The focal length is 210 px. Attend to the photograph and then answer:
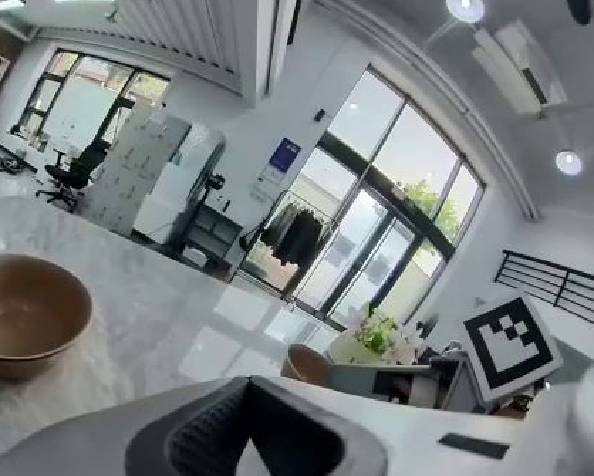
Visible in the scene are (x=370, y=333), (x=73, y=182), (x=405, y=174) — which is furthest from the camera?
(x=405, y=174)

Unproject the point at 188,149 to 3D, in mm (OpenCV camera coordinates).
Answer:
(-1389, -1235, 2598)

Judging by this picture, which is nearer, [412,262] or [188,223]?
[188,223]

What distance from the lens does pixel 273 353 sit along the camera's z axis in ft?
1.13

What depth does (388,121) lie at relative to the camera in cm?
381.6

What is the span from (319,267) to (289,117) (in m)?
2.48

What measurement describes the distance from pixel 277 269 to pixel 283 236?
0.86m

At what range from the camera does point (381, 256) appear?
4.07 metres

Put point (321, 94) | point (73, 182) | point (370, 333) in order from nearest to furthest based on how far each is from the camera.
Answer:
point (370, 333), point (73, 182), point (321, 94)

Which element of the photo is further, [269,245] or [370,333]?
[269,245]

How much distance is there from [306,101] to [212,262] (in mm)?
2854

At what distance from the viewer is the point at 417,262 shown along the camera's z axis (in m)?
4.32

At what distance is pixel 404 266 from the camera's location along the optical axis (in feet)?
13.76

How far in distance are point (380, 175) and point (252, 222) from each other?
93.88 inches

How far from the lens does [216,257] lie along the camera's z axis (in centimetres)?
288.7

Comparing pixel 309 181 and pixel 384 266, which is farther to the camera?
pixel 384 266

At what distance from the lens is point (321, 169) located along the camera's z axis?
3.61 m

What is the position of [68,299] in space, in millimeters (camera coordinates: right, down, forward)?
(-200, 47, 119)

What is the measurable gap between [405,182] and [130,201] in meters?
4.56

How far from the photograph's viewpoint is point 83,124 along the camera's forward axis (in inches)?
102.07

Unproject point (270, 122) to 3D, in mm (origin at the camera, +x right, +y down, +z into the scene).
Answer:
(-335, -1743, 3131)

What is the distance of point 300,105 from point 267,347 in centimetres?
363.4

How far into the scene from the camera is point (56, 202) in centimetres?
191.4
